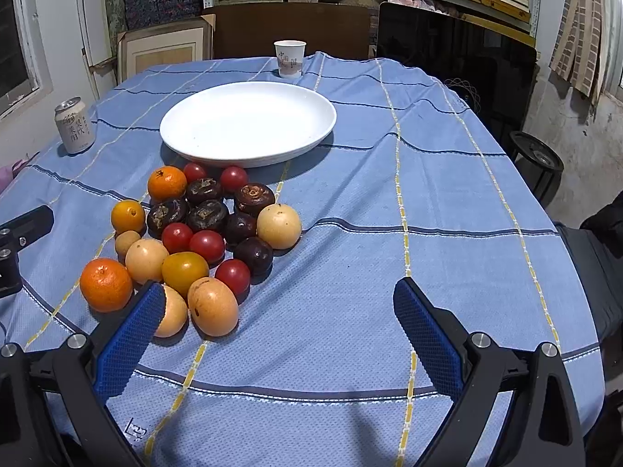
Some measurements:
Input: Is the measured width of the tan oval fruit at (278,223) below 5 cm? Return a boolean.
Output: True
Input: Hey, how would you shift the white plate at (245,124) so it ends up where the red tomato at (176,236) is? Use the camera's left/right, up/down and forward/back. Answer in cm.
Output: 3.7 cm left, 15.1 cm down, 18.8 cm back
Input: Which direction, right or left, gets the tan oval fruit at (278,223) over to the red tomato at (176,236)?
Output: Left
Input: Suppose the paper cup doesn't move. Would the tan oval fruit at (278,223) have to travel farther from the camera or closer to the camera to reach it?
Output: Farther
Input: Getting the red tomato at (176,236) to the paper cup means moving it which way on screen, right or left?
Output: Right
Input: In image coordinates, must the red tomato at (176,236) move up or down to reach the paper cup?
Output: Up
